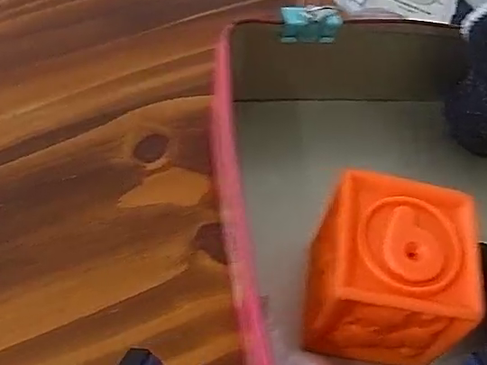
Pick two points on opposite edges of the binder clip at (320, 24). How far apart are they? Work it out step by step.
Physical size: about 2.8 cm
Edges: (281, 24), (342, 24)
Size in the image = 342 - 281 = 61 px
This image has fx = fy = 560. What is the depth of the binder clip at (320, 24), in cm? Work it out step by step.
Distance from the camera = focal length * physical size / size in the image = 560 * 2.8 / 61 = 25.7 cm
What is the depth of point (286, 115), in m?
0.279
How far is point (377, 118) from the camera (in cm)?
29.3
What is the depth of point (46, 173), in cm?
23.9
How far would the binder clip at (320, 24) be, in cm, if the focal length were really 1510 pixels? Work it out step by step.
Distance from the camera = focal length * physical size / size in the image = 1510 * 2.8 / 61 = 69.3 cm
